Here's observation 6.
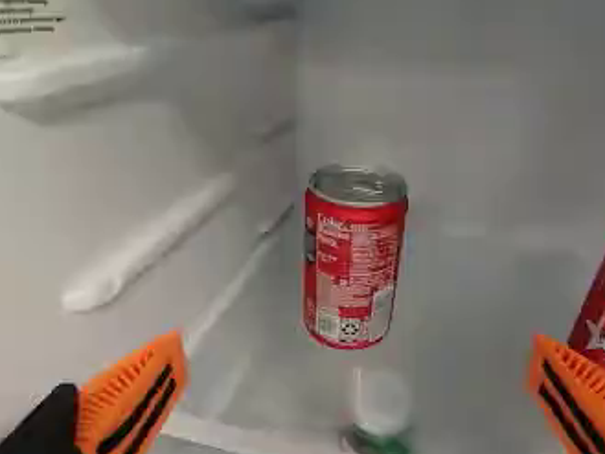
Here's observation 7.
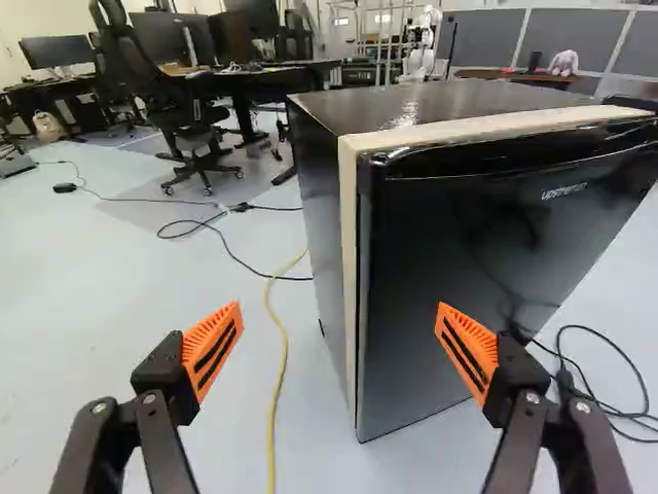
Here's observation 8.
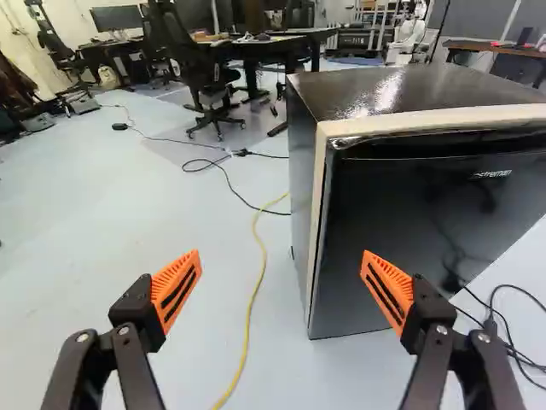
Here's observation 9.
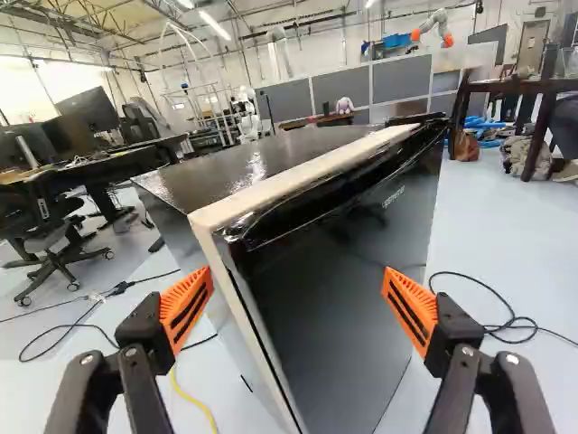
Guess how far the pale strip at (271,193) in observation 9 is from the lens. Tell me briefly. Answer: 0.203 metres.
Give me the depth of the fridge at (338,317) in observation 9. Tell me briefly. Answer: Roughly 0.275 metres.
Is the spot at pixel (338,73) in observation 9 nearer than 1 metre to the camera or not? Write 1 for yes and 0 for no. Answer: 0
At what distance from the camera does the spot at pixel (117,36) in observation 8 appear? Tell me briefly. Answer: Roughly 3.527 metres from the viewpoint.
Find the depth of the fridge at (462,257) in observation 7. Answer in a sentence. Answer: That's 0.290 metres.
